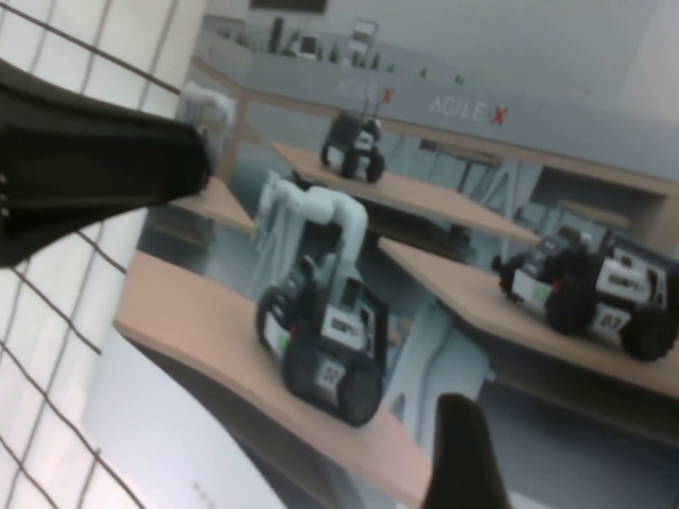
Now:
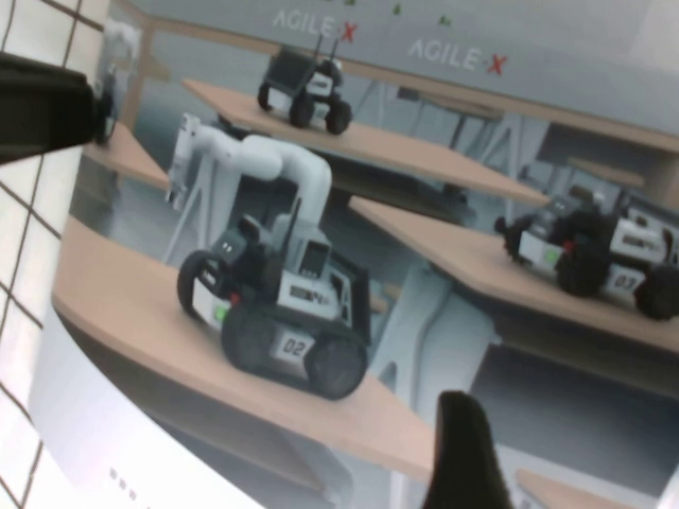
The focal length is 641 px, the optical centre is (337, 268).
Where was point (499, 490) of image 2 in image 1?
on the gripper
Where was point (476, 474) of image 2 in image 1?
on the gripper
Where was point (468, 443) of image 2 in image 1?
on the gripper
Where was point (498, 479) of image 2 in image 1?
on the gripper
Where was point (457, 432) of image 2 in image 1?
on the gripper
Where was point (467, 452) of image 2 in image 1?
on the gripper
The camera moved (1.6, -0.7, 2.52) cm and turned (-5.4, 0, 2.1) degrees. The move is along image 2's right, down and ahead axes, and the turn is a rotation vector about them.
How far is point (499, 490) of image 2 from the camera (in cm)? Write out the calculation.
In image 1: it moves with the camera, so can't triangulate
Estimated depth ≈ 8.5 cm
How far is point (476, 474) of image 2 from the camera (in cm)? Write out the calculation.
In image 1: it moves with the camera, so can't triangulate
Estimated depth ≈ 8.8 cm
